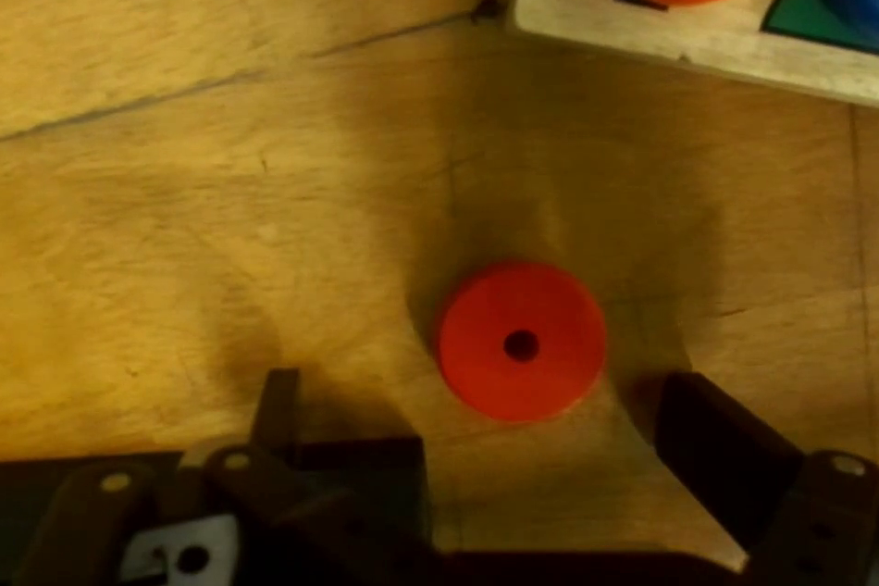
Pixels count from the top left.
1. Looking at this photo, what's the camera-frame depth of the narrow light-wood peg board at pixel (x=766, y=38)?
About 4.9 in
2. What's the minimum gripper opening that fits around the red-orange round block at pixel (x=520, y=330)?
About 1.4 in
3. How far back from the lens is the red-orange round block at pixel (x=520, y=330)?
About 5.7 in
